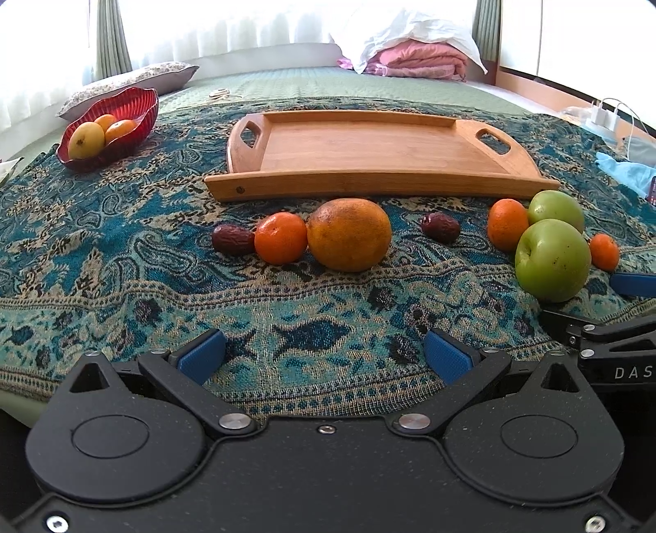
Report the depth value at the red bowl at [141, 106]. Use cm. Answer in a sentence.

Along the camera's viewing axis, the red bowl at [141, 106] is 46.7 centimetres out.

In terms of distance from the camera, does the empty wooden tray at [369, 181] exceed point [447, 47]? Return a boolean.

false

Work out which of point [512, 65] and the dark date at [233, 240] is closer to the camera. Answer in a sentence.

Comparing point [512, 65] with the dark date at [233, 240], the nearer to the camera is the dark date at [233, 240].

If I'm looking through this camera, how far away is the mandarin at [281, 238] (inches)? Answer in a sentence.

Measured from the camera, the mandarin at [281, 238] is 7.4 inches away.

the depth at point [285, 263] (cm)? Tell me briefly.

Along the camera's viewing axis, point [285, 263] is 19.5 centimetres out.

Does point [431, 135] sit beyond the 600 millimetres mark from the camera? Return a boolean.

false

